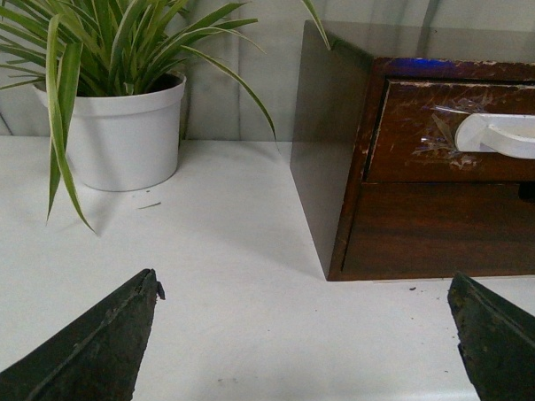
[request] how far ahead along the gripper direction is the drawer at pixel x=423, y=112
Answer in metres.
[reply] Something like 0.181 m.
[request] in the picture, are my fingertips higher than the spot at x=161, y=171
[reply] No.
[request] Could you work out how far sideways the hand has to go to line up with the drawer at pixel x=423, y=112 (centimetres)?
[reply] 10.4 cm right or so.
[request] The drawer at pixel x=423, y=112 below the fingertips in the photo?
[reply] No.
